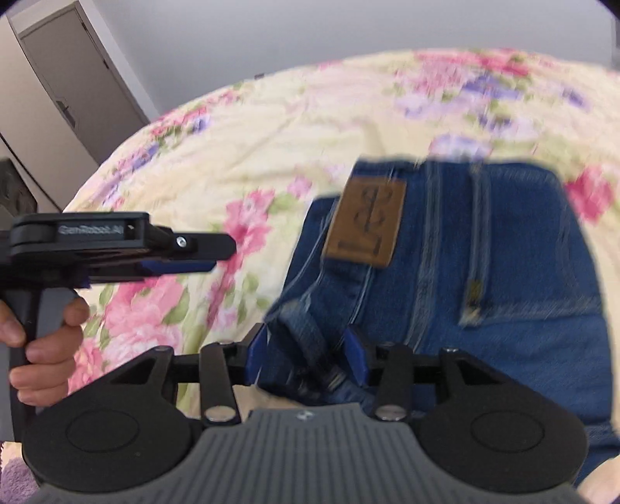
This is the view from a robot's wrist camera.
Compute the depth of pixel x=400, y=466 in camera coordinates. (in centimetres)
4.0 cm
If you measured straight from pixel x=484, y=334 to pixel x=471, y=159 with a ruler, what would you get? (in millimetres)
199 mm
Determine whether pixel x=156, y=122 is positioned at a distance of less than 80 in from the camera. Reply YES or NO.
YES
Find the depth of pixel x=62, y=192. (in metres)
1.309 m
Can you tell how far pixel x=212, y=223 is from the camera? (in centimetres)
36.0 cm
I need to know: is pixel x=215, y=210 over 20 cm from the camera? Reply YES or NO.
YES
